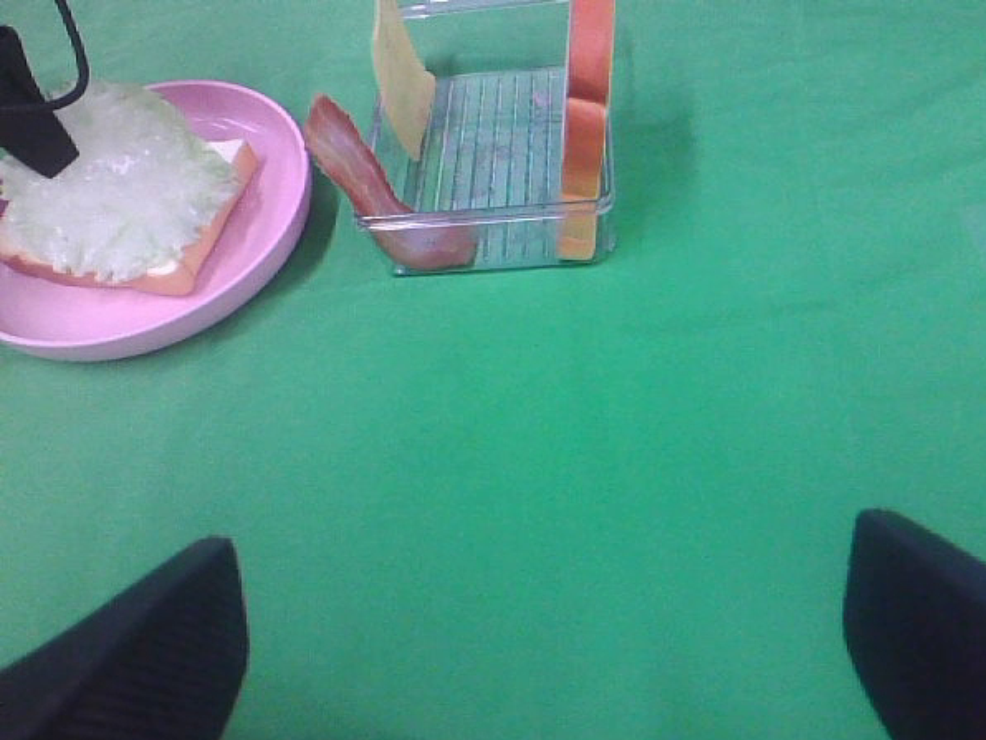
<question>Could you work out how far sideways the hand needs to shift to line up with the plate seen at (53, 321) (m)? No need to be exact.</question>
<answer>0.25 metres left</answer>
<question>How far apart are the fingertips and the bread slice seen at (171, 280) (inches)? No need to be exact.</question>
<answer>15 inches</answer>
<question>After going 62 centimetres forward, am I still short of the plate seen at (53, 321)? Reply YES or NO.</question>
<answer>NO</answer>
